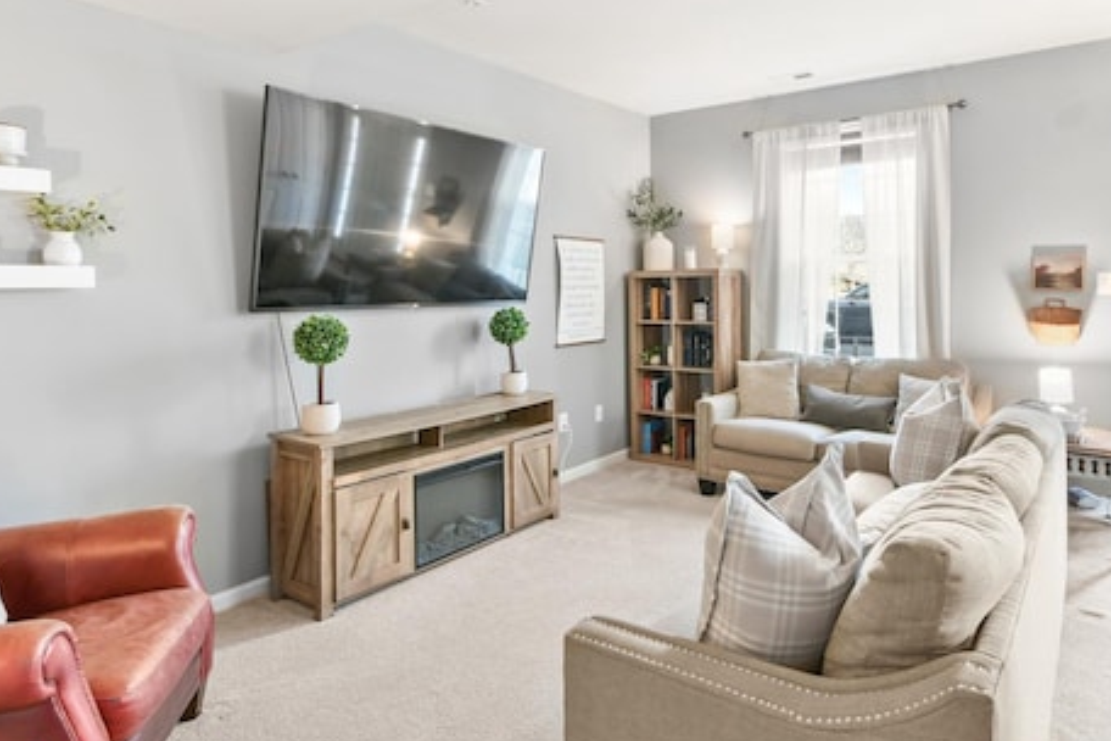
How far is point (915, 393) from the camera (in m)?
3.951
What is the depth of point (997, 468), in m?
1.853
